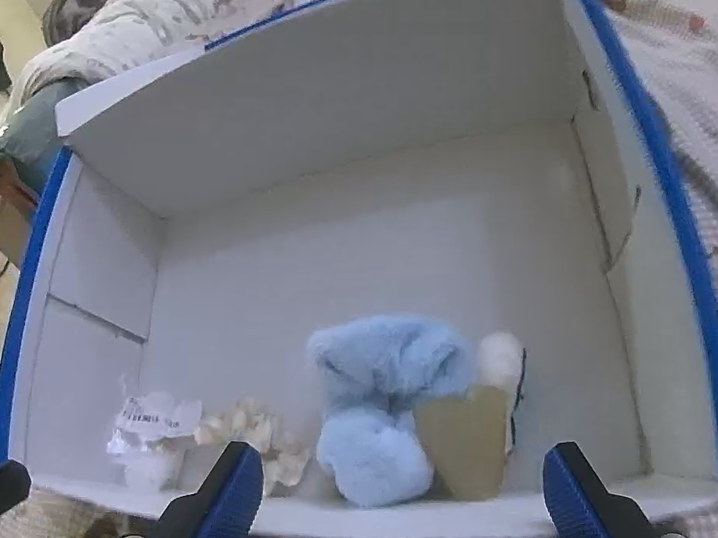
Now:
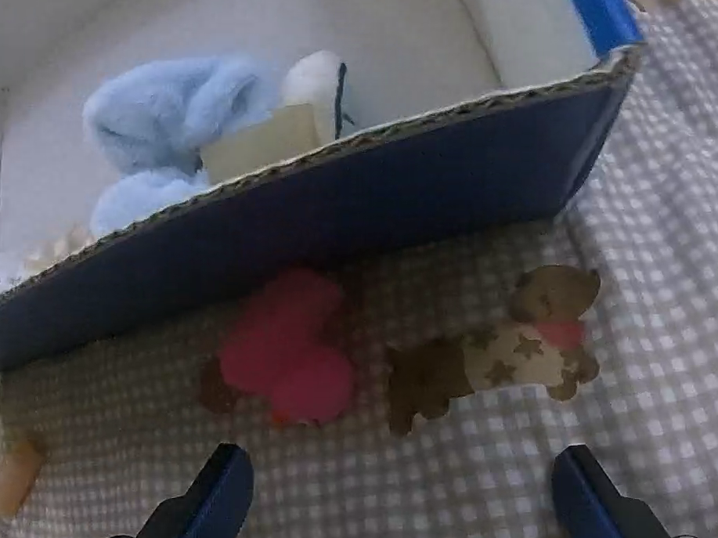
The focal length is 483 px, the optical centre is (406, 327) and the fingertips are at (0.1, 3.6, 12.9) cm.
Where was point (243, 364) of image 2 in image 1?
out of view
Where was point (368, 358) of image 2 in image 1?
out of view
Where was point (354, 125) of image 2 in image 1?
[525, 406]
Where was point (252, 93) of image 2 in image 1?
[453, 360]
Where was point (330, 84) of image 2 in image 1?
[516, 372]
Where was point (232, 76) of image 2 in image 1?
[441, 346]
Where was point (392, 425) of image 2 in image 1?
out of view
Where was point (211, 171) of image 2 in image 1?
[418, 428]
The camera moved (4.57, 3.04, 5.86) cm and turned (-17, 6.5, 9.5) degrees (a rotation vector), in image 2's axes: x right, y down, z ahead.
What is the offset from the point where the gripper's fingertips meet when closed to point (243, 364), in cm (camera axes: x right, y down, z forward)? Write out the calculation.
In image 1: out of view, so can't triangulate
Estimated depth ≈ 14.3 cm
Right of the camera ≈ -5.0 cm
Down from the camera ≈ 1.2 cm
From the fingertips = (right, down, depth) − fingertips = (-5.0, 1.2, 14.3) − (0.1, 3.6, 12.9) = (-5.1, -2.4, 1.4) cm
Between the fingers? no
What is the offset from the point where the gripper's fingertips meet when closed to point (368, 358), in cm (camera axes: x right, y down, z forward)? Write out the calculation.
In image 1: out of view, so can't triangulate
Estimated depth ≈ 15.7 cm
Right of the camera = (x − centre x) × depth / focal length = (368 − 406) × 15.7 / 483 = -1.2 cm
Down from the camera = (y − centre y) × depth / focal length = (358 − 327) × 15.7 / 483 = 1.0 cm
From the fingertips = (right, down, depth) − fingertips = (-1.2, 1.0, 15.7) − (0.1, 3.6, 12.9) = (-1.3, -2.6, 2.8) cm
Between the fingers? no
